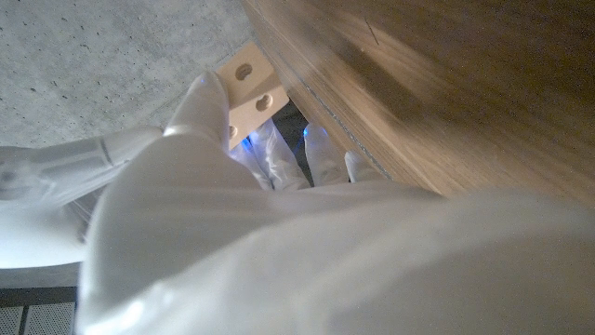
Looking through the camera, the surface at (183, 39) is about 61 cm away.
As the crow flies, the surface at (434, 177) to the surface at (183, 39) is 71 cm.
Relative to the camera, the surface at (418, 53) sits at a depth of 13 cm.
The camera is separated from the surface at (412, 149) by 20 cm.
